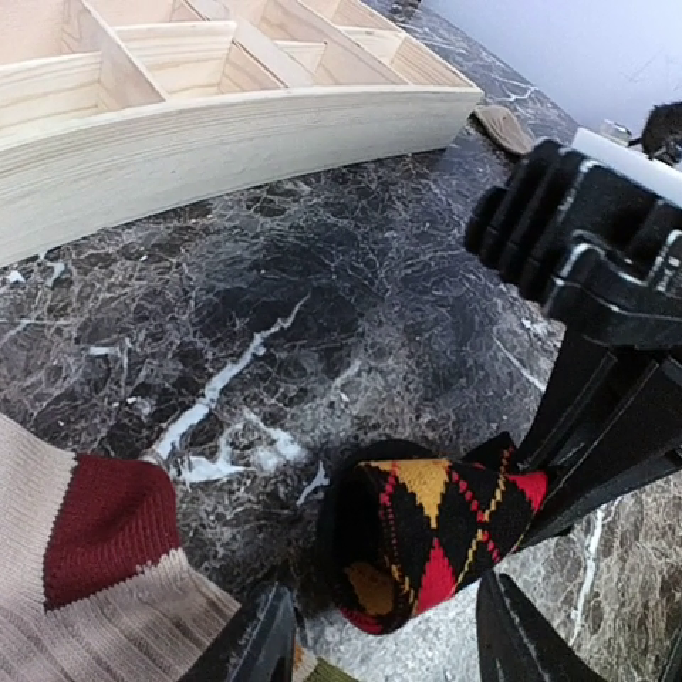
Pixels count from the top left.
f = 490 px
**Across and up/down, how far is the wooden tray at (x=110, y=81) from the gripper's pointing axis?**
left 12.4 centimeters and up 12.3 centimeters

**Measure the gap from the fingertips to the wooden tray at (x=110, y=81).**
about 23.0 centimeters

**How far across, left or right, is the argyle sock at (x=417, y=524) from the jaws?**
right 0.8 centimeters

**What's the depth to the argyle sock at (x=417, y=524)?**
about 11.8 centimeters

